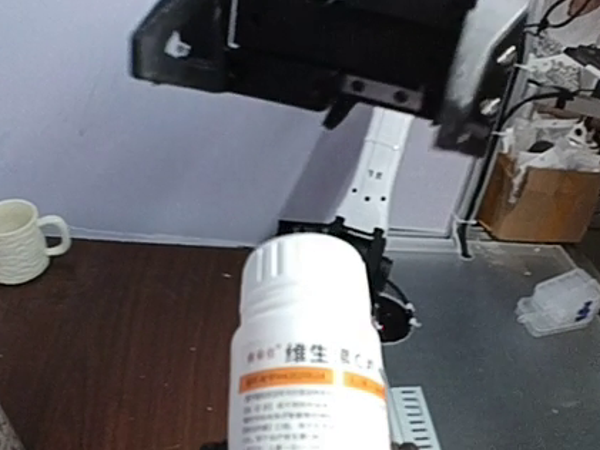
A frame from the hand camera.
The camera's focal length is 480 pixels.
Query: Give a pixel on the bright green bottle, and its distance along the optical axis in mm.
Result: no bright green bottle in this image
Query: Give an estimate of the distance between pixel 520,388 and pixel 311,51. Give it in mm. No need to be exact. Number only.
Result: 540
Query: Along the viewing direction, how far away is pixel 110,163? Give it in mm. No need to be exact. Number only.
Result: 709
